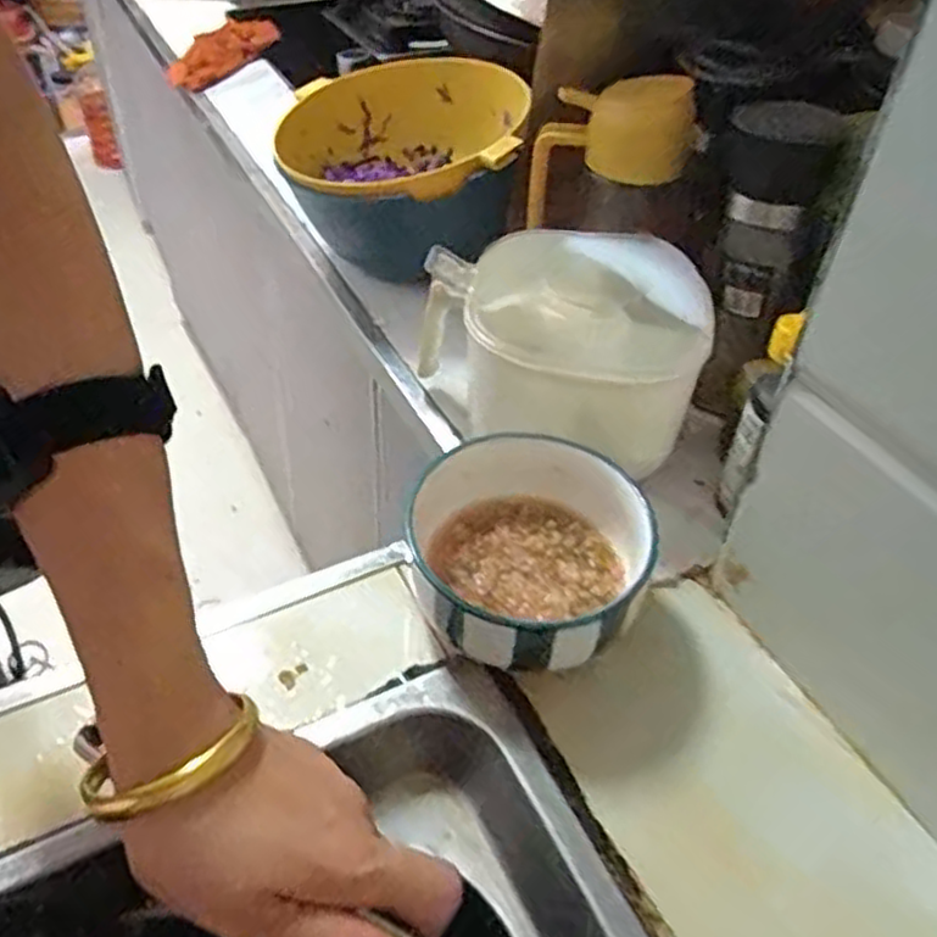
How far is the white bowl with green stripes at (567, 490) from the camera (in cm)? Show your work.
Edge pixels: (406, 540), (659, 540)
Real span ≈ 12.7 cm
Span in pixels = 659 − 406 = 253 px
Focal length ≈ 840 px
Depth = focal length × real span / span in pixels = 840 × 12.7 / 253 = 42.2 cm
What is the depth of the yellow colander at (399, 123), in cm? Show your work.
Edge pixels: (274, 131), (525, 131)
Real span ≈ 19.8 cm
Span in pixels = 525 − 274 = 251 px
Depth = focal length × real span / span in pixels = 840 × 19.8 / 251 = 66.3 cm
